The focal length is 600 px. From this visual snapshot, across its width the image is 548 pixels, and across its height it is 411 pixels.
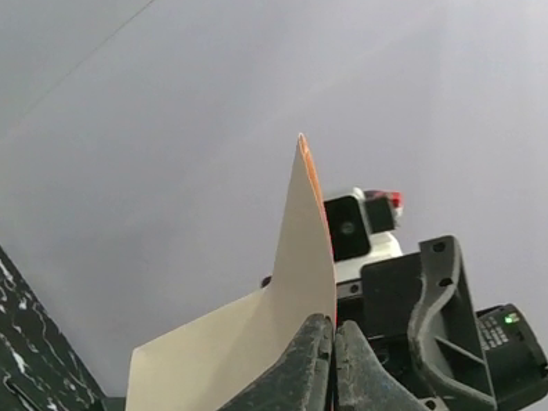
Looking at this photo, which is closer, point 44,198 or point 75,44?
point 75,44

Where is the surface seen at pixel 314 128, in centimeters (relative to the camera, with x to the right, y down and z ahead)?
(5.8, -10.4, 82.6)

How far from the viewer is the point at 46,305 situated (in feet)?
2.96

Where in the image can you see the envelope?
[235, 356]

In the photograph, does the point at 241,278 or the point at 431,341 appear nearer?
the point at 431,341

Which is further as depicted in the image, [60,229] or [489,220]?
[60,229]

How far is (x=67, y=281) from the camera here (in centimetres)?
92.4

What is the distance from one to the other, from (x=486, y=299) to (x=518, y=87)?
280mm

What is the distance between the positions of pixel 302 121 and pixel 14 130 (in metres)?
0.43

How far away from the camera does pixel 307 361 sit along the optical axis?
0.11m

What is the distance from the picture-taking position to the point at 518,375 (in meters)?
0.36

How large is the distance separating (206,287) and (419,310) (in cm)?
63.7

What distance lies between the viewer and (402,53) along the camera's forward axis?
0.79 meters

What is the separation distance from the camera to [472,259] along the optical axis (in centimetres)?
77.6

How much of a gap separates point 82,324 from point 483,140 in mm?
634

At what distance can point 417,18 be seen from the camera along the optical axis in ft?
2.58

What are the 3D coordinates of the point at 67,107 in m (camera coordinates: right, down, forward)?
(-0.297, -0.141, 0.921)

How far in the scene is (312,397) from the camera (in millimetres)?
92
